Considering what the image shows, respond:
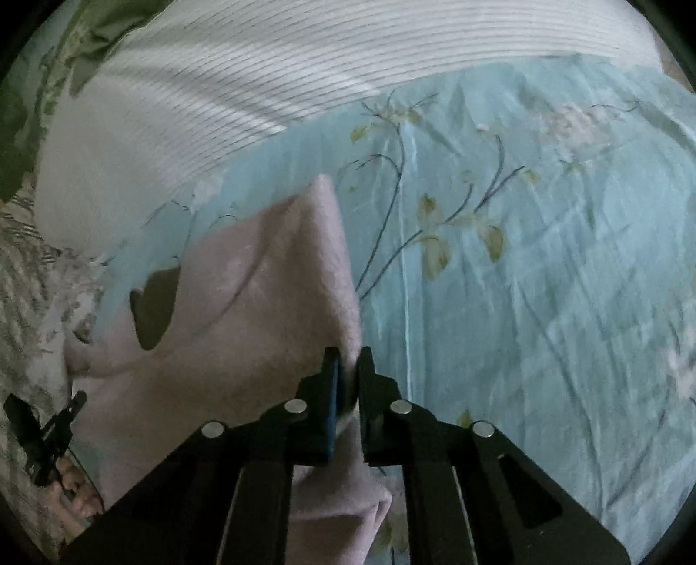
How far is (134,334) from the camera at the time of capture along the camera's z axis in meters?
0.27

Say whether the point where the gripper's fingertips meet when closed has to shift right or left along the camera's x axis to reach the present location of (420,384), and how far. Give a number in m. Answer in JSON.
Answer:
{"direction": "right", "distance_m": 0.032}

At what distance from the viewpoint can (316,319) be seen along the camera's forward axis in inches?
5.49

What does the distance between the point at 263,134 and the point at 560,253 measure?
0.33 meters

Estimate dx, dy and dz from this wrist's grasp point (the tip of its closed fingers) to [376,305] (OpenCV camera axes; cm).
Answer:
(1.5, -2.6, 0.8)

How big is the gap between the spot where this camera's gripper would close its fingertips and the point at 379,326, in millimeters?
23

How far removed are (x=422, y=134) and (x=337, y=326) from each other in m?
0.15

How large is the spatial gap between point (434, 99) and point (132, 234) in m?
0.55

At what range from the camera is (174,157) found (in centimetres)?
29.1

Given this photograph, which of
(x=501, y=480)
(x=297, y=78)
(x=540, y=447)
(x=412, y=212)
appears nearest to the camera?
(x=501, y=480)

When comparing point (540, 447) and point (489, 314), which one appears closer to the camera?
point (540, 447)

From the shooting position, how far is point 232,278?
7.71 inches

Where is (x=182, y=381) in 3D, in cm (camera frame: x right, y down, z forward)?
(-12.8, 7.6, 17.3)

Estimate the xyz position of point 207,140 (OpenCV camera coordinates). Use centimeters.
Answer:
(-18.1, -19.0, 28.1)

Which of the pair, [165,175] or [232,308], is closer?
[232,308]

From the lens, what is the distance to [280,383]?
0.14 meters

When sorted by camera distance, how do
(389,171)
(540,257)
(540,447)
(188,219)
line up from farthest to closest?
(188,219) → (389,171) → (540,257) → (540,447)

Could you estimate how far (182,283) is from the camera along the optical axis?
22.6 cm

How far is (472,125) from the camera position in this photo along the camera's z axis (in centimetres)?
15.0

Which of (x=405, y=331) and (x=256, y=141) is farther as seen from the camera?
(x=256, y=141)

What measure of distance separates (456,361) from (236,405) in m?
0.13

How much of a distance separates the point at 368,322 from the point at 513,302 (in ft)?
0.24

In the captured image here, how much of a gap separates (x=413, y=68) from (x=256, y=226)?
24.4 centimetres

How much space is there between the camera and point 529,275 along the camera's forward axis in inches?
3.92

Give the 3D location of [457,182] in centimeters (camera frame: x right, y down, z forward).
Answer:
(6.5, -5.9, 13.8)

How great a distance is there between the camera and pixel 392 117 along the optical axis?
19.7 cm

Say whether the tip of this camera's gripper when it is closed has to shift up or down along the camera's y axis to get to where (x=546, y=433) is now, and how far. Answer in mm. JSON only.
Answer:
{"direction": "down", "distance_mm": 21}
